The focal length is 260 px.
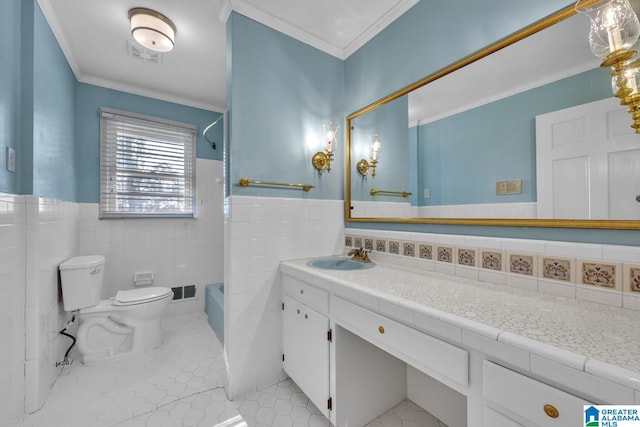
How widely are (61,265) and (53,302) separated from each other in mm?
258

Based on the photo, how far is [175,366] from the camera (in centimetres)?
196

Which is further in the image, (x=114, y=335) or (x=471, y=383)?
(x=114, y=335)

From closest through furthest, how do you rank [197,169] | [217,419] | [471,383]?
[471,383] → [217,419] → [197,169]

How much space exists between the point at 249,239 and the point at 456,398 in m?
1.48

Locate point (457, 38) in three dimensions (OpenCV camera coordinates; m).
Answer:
(0.73, -0.93, 1.38)

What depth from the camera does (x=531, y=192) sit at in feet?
3.60

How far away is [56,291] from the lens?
188 cm

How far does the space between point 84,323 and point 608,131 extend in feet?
10.8

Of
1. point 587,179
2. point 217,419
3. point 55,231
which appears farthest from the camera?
point 55,231

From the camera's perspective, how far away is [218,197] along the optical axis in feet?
10.3

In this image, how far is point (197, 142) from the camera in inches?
119

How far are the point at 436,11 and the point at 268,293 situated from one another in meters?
1.99

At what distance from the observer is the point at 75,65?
2279 millimetres

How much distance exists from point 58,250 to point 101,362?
36.5 inches

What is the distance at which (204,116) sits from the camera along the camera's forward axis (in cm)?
309

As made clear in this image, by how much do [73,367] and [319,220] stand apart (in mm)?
2171

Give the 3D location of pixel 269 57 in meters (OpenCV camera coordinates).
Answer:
(-0.35, -1.08, 1.79)

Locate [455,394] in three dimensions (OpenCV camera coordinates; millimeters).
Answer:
(731, 977, 1397)

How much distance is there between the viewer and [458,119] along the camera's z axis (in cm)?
137

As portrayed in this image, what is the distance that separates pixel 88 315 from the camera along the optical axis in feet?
6.68

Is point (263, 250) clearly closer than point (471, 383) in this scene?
No
